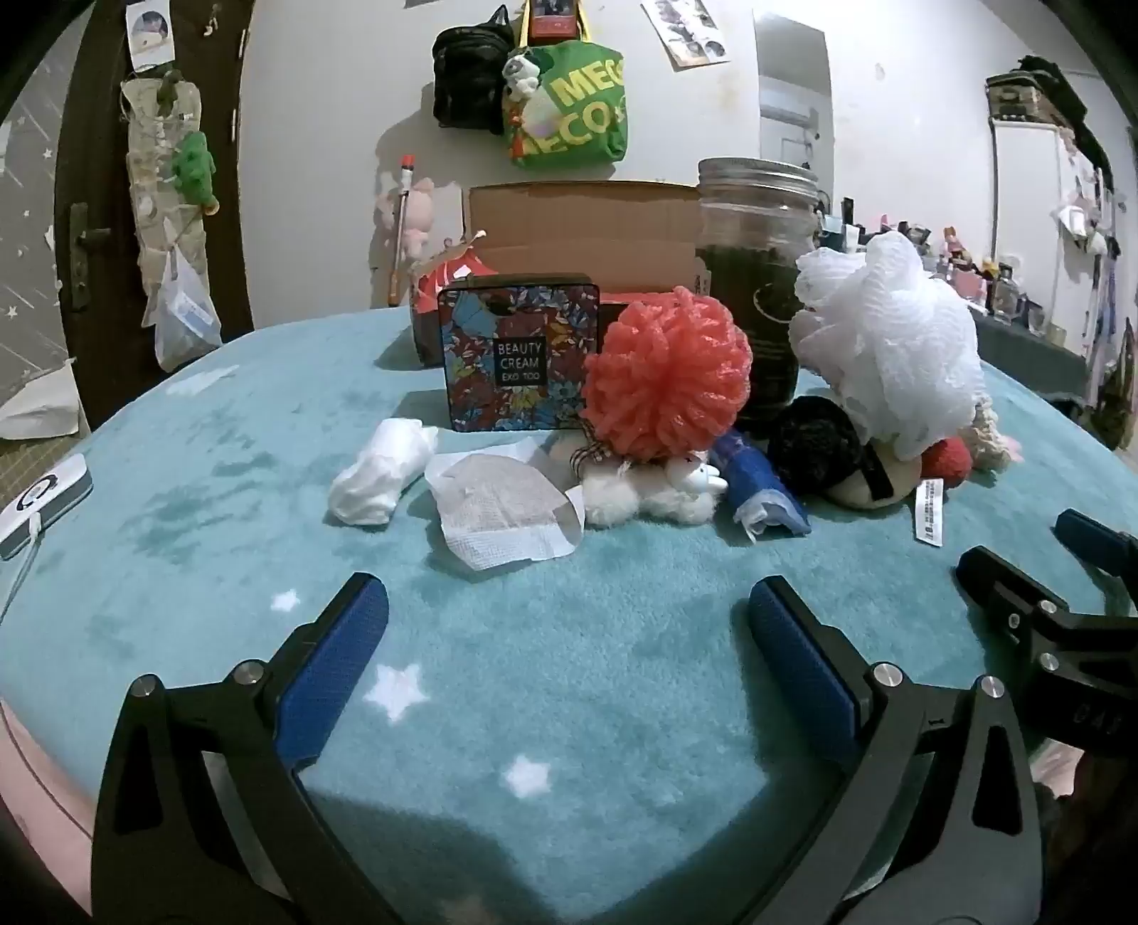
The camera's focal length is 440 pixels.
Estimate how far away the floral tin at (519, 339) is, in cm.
19.8
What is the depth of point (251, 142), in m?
0.913
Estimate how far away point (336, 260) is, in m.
1.177
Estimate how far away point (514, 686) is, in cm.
8.9
